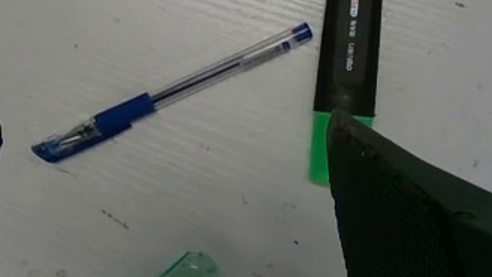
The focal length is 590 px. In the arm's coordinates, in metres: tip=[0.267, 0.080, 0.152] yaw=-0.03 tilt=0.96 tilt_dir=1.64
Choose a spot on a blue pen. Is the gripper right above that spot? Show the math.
Blue pen: at (171, 93)
Where the gripper would land: (215, 110)
Error right in the picture ≈ -0.021 m
Error up in the picture ≈ 0.008 m
Picture right, in the arm's axes = (cos(yaw), sin(yaw)) = (cos(-0.03), sin(-0.03)) = (1.000, -0.030)
Picture up, in the arm's axes = (-sin(yaw), cos(yaw)) = (0.030, 1.000)
Move = error right × picture right + error up × picture up = -0.021 × (1.000, -0.030) + 0.008 × (0.030, 1.000) = (-0.021, 0.009) m
New position = tip + move = (0.267, 0.080) + (-0.021, 0.009) = (0.246, 0.089) m
Length of the move = √((-0.021)² + 0.009²) = 0.023 m
Lined up (within 0.02 m)? 0.023 ≥ 0.02, so no
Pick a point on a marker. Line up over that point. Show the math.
Marker: at (347, 63)
Where the gripper would land: (215, 110)
Error right in the picture ≈ 0.061 m
Error up in the picture ≈ 0.023 m
Picture right, in the arm's axes = (cos(yaw), sin(yaw)) = (cos(-0.03), sin(-0.03)) = (1.000, -0.030)
Picture up, in the arm's axes = (-sin(yaw), cos(yaw)) = (0.030, 1.000)
Move = error right × picture right + error up × picture up = 0.061 × (1.000, -0.030) + 0.023 × (0.030, 1.000) = (0.062, 0.021) m
New position = tip + move = (0.267, 0.080) + (0.062, 0.021) = (0.329, 0.101) m
Length of the move = √(0.062² + 0.021²) = 0.065 m
Lined up to begin with (within 0.02 m)? 0.065 ≥ 0.02, so no
